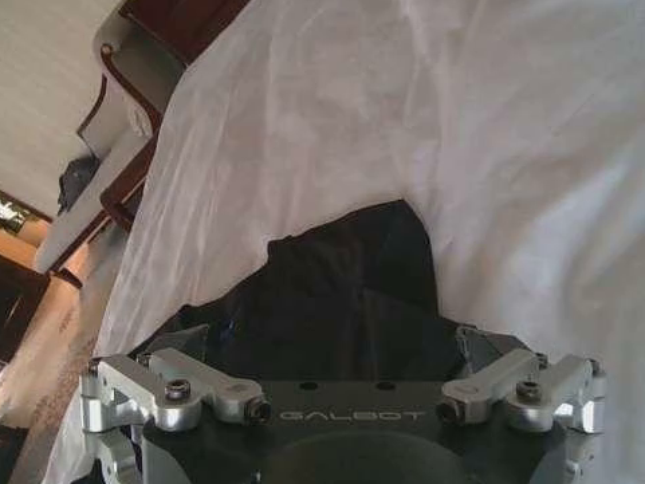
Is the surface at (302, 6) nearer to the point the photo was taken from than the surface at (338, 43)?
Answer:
No
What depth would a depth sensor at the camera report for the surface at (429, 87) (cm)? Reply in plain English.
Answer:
In this image, the depth of the surface at (429, 87) is roughly 51.0 centimetres.
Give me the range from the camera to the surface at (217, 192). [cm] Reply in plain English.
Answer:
The camera sees the surface at (217, 192) at a depth of 78.3 centimetres.
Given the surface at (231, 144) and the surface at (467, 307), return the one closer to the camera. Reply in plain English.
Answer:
Looking at the surface at (231, 144) and the surface at (467, 307), the camera sits closer to the surface at (467, 307).
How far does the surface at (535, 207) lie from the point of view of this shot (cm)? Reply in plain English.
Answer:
Measured from the camera, the surface at (535, 207) is 35.5 centimetres away.
